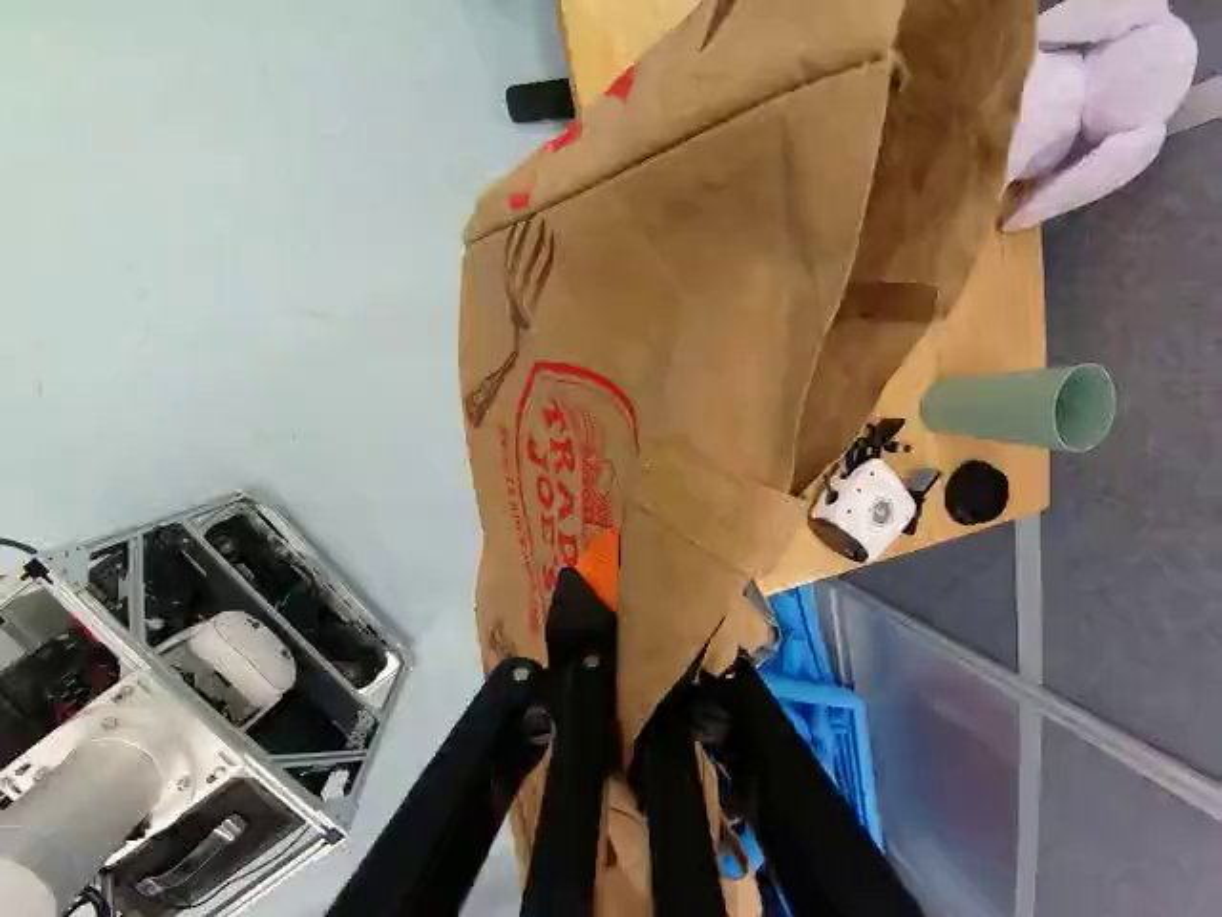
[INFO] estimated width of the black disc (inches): 3.5
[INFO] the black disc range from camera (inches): 24.7
